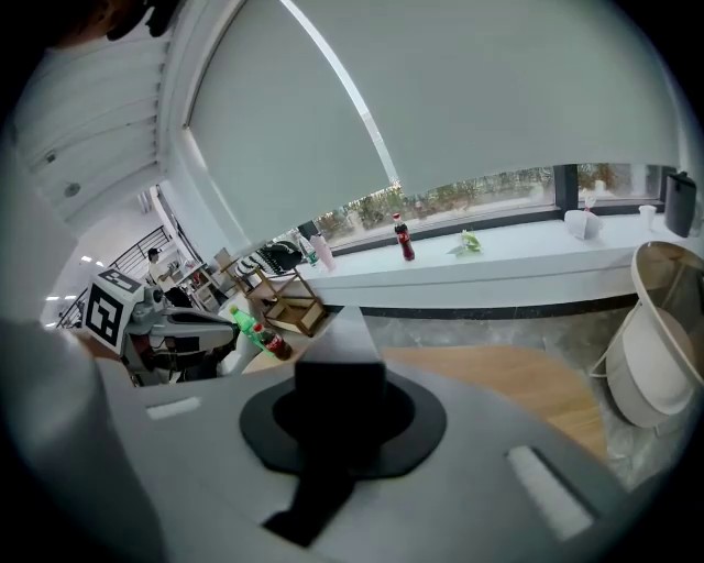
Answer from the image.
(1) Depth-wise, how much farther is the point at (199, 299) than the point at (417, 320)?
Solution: How much farther the point at (199, 299) is than the point at (417, 320) from the camera: 62.4 inches.
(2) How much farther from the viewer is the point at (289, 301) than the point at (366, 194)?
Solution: From the camera, the point at (289, 301) is more distant than the point at (366, 194) by 35.0 inches.
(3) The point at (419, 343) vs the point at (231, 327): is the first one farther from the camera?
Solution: Yes.
